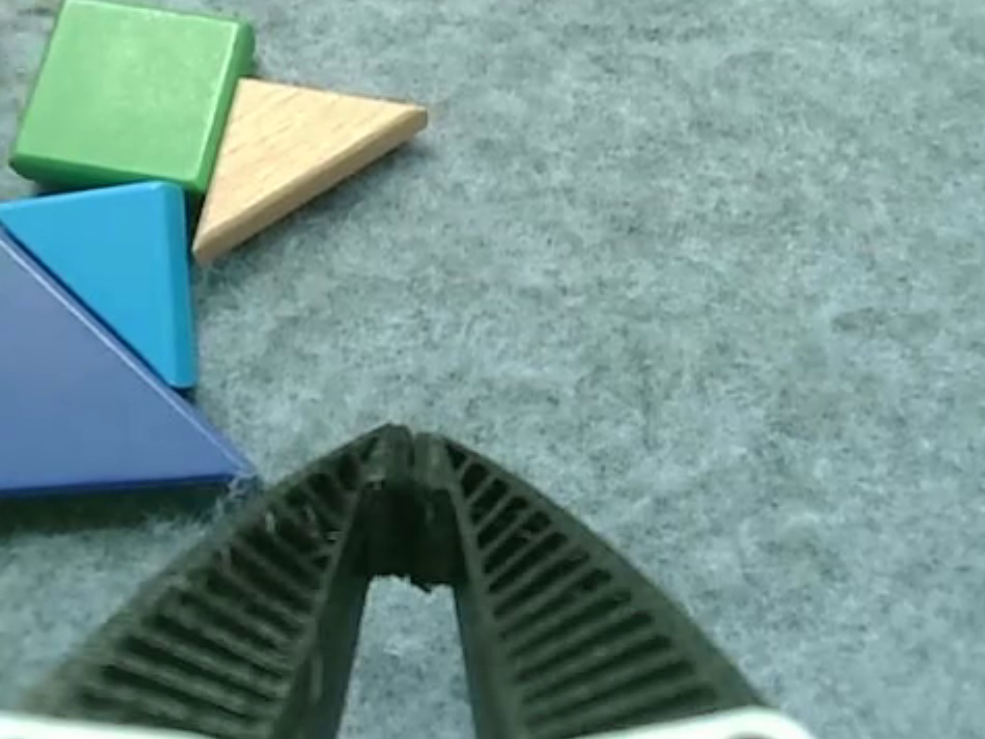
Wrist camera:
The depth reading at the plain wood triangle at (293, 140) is six inches.
